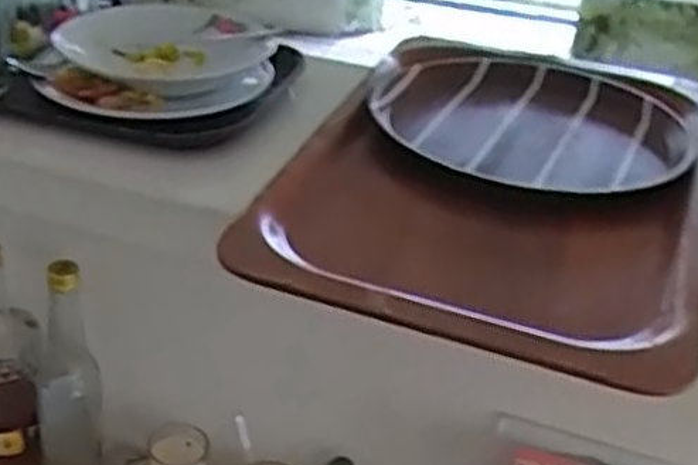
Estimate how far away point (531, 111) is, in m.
0.835
